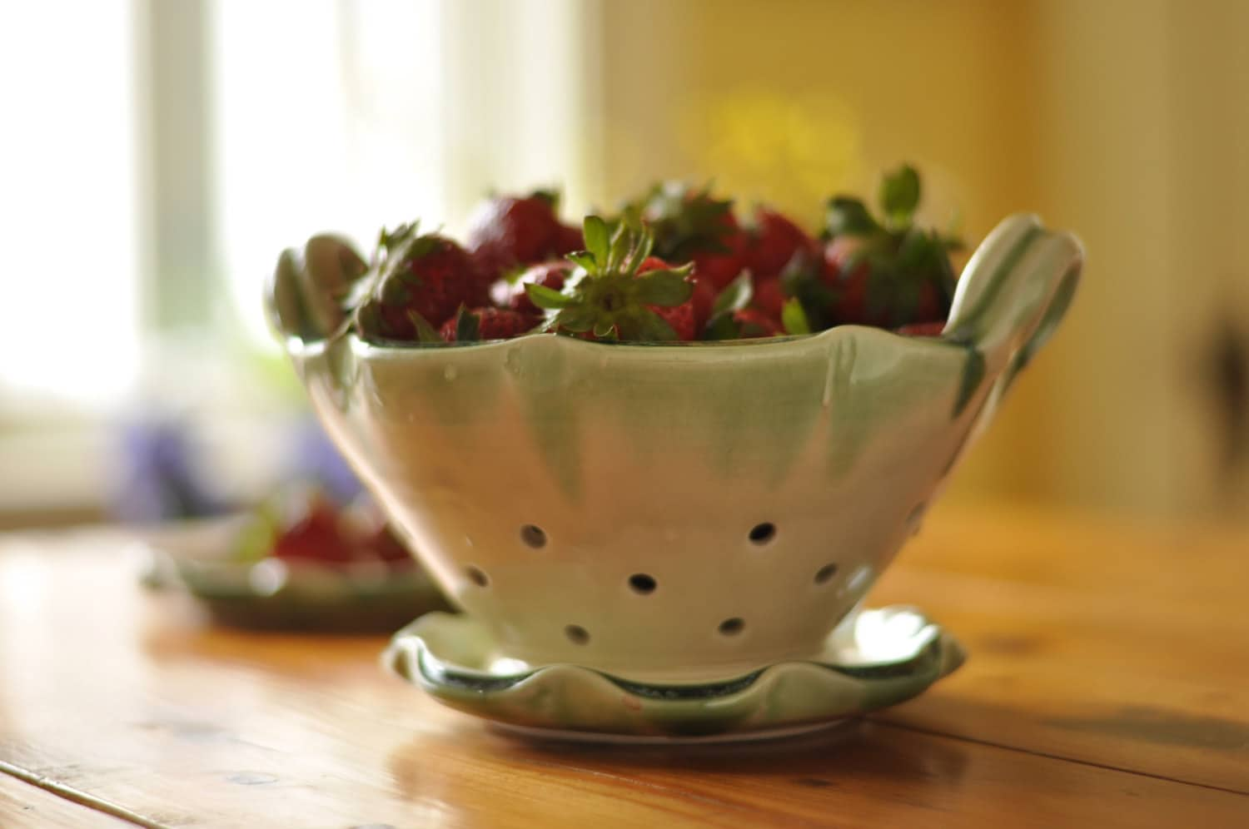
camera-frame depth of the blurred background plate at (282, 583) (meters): 0.750
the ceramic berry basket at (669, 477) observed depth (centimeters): 51.1
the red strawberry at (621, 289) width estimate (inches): 1.5
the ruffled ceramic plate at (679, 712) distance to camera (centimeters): 52.1
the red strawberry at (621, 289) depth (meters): 0.511
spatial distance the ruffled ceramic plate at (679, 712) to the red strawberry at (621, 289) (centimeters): 10.1
